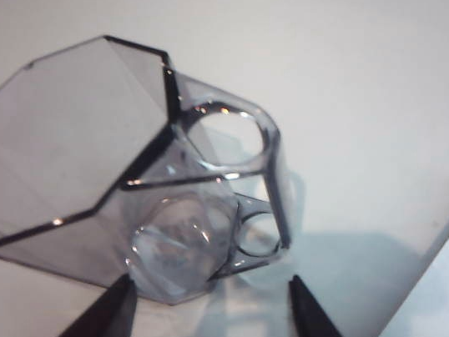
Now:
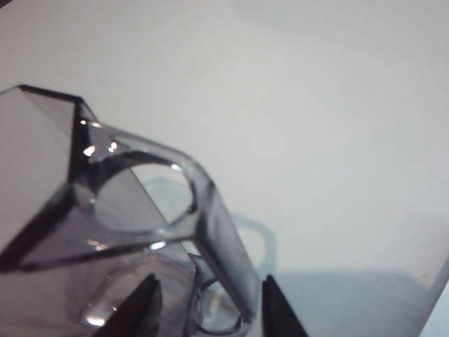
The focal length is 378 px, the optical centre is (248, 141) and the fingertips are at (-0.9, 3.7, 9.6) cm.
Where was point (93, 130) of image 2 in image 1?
[178, 80]
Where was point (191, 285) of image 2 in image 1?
[234, 217]
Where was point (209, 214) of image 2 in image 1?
[276, 155]
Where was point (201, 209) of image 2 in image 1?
[271, 150]
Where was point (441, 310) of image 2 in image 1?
[448, 250]
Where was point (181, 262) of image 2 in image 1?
[223, 199]
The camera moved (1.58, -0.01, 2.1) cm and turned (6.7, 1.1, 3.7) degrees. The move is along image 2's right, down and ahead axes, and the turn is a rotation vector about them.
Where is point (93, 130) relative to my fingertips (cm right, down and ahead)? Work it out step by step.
Same point in image 1: (178, 80)
Lens distortion: small
Without the rotation = (178, 80) rotated by (-6.7, -1.1, -3.7) degrees = (169, 129)
Disparity in x = 169 - 93 = 76 px
Pixels from centre = 169 - 248 = -79 px
Depth = (focal length · move right - pixels from centre · move ahead) / disparity = (378 · 1.58 - (-79) · 2.1) / 76 = (597.24 - (-165.9)) / 76 = 763.14 / 76 = 10.0 cm
Right of the camera = (x - centre x) · depth / focal length = (93 - 248) · 10.0 / 378 = -4.1 cm
Down from the camera = (y - centre y) · depth / focal length = (130 - 141) · 10.0 / 378 = -0.3 cm
Offset = (right, down, depth) - fingertips = (-4.1, -0.3, 10.0) - (-0.9, 3.7, 9.6) = (-3.2, -4.0, 0.4) cm
Between the fingers? no
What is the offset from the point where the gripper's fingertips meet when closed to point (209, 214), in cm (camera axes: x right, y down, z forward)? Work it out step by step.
Same point in image 1: (276, 155)
Lens distortion: small
Without the rotation = (276, 155) rotated by (-6.7, -1.1, -3.7) degrees = (271, 198)
Disparity in x = 271 - 209 = 62 px
Pixels from centre = 271 - 248 = 23 px
Depth = (focal length · move right - pixels from centre · move ahead) / disparity = (378 · 1.58 - 23 · 2.1) / 62 = (597.24 - 48.3) / 62 = 548.94 / 62 = 8.9 cm
Right of the camera = (x - centre x) · depth / focal length = (209 - 248) · 8.9 / 378 = -0.9 cm
Down from the camera = (y - centre y) · depth / focal length = (214 - 141) · 8.9 / 378 = 1.7 cm
Offset = (right, down, depth) - fingertips = (-0.9, 1.7, 8.9) - (-0.9, 3.7, 9.6) = (0.0, -2.0, -0.7) cm
Between the fingers? no
